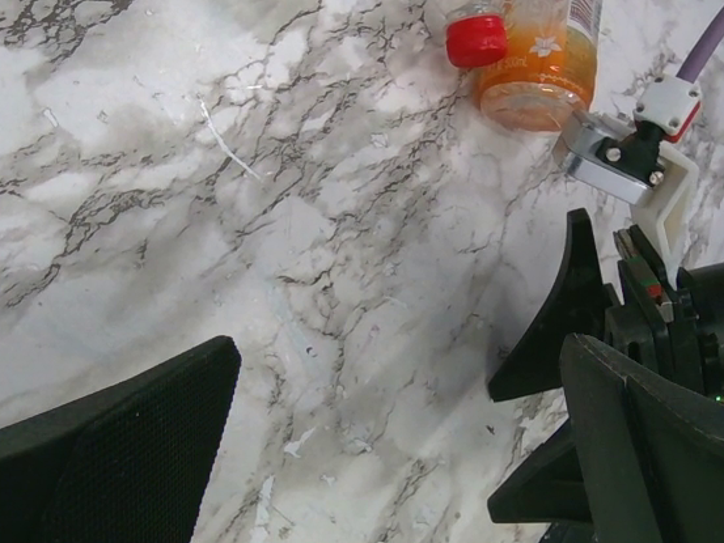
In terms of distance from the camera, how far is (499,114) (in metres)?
0.332

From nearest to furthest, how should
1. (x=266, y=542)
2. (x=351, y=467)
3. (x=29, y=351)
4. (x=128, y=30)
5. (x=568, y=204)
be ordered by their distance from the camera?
(x=29, y=351), (x=128, y=30), (x=266, y=542), (x=351, y=467), (x=568, y=204)

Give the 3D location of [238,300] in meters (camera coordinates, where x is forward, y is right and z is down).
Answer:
(0.257, -0.053, 0.013)

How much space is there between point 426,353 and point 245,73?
169 millimetres

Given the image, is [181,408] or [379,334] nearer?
[181,408]

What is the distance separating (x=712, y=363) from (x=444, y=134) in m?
0.186

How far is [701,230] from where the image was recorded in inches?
19.62

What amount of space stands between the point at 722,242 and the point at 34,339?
0.566 m

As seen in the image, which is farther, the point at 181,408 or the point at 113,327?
the point at 113,327

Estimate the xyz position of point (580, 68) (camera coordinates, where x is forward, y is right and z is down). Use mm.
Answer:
(296, 118, -110)

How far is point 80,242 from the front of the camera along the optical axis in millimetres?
225

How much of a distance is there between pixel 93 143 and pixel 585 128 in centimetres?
19.3

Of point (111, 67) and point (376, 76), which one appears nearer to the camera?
point (111, 67)

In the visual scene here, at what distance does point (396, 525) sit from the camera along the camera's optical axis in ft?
0.982

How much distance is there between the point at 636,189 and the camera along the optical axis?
8.61 inches

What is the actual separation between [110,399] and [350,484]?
203mm

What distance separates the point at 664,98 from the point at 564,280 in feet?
0.390

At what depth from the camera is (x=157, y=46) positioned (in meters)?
0.242

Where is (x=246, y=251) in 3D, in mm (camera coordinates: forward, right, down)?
(260, -50, -9)

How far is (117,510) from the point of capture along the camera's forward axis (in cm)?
9.7

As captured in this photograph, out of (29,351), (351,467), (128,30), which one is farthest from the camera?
(351,467)

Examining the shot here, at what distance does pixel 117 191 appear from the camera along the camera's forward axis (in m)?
0.232

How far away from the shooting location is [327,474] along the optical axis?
0.912ft
